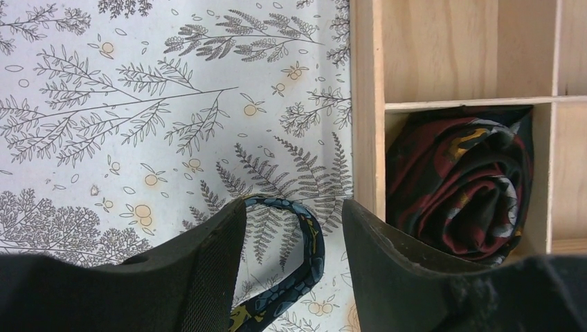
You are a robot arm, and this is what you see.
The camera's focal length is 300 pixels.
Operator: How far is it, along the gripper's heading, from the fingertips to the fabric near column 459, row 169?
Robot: That'd be 2cm.
